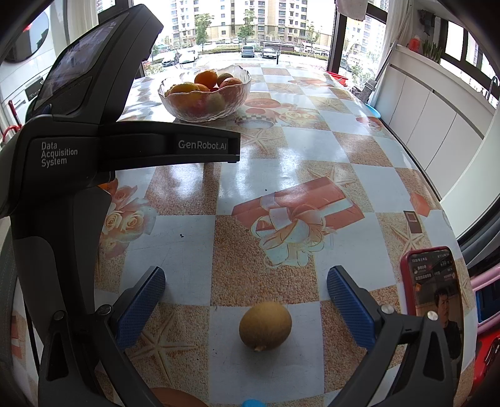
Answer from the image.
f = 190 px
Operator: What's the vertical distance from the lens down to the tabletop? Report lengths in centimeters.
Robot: 11.6
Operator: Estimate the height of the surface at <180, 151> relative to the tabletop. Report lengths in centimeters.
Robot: 6.5
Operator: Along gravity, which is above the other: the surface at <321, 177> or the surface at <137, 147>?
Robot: surface at <137, 147>
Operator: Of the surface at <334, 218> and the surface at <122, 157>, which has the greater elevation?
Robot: surface at <122, 157>
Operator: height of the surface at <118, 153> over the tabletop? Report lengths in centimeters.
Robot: 8.0
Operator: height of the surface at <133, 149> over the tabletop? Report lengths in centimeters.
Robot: 7.8
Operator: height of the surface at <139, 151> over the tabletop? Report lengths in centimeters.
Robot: 7.6
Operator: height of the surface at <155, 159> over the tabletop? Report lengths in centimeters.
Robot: 7.0
